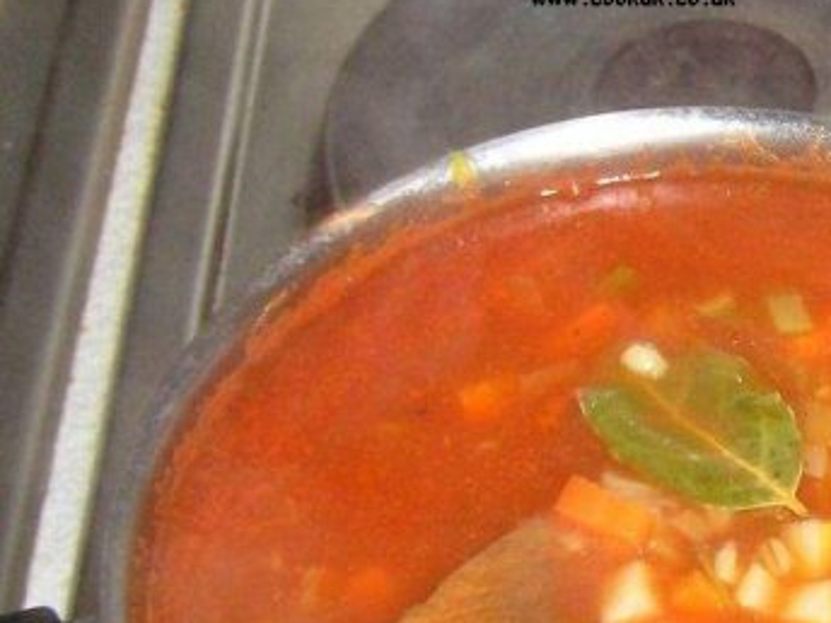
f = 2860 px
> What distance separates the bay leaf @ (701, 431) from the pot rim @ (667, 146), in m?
0.067 metres
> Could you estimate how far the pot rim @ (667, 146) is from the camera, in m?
0.560 metres
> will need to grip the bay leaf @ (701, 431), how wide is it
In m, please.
0.027 metres
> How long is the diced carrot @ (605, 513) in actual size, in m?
0.018 metres
